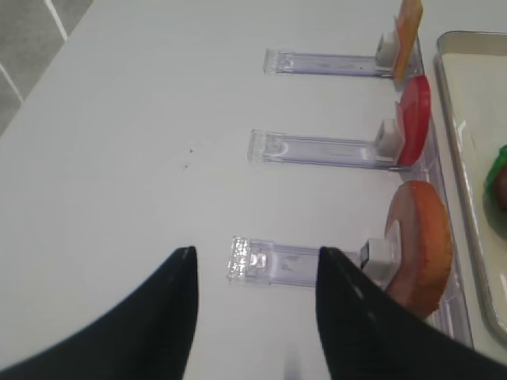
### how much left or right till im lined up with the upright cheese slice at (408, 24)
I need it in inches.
6 right

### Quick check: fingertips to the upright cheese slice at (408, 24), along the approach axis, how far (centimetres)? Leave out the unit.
33

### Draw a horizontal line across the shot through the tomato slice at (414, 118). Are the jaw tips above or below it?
below

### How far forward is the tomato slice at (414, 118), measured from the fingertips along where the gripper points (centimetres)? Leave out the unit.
23

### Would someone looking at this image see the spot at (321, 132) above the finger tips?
yes

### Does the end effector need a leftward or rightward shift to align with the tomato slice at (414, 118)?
right

